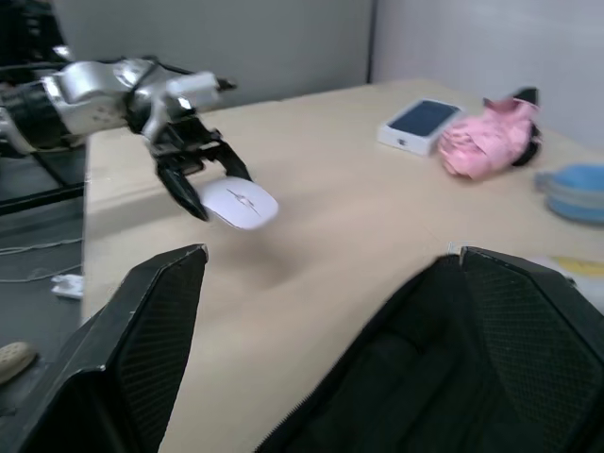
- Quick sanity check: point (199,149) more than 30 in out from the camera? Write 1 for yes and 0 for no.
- 0
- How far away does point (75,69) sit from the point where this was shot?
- 14 in
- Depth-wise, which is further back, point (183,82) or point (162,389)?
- point (183,82)
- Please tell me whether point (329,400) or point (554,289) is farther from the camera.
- point (329,400)
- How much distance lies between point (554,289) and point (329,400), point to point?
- 8 in
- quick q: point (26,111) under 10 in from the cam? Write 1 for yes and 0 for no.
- 0
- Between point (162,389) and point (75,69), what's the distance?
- 15 in
